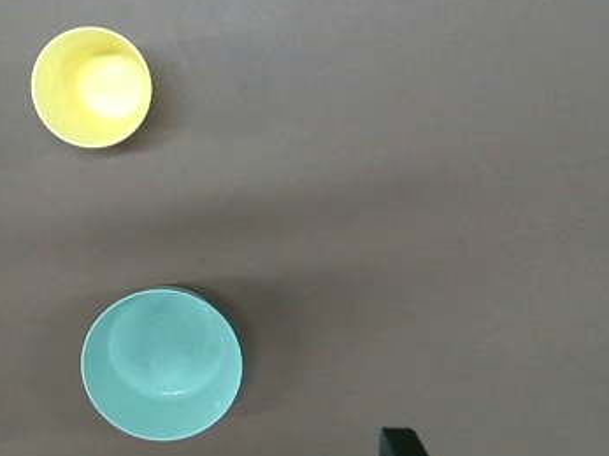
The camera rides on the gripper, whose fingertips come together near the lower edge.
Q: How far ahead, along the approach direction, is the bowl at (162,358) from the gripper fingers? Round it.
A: 0.38 meters
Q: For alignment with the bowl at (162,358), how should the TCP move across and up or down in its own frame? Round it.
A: 0.04 meters to the left; 0.11 meters down
